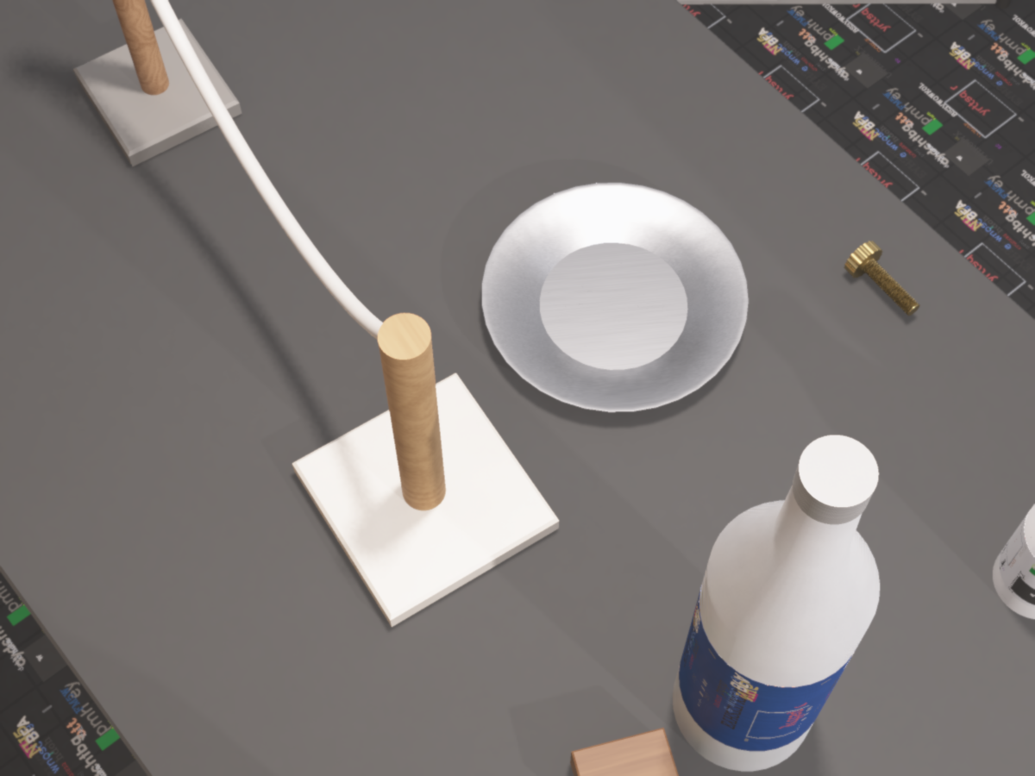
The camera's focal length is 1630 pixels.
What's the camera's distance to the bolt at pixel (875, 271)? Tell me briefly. Somewhere near 992 mm.
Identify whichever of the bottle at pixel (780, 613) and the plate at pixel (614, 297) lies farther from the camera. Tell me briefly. Farther: the plate
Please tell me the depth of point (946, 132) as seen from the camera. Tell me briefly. Looks like 2053 mm.
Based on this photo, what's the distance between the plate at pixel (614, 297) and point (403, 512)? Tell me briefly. Around 193 mm, point to point.
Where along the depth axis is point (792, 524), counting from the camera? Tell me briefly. 644 mm.
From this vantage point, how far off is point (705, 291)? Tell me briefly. Looks like 992 mm.
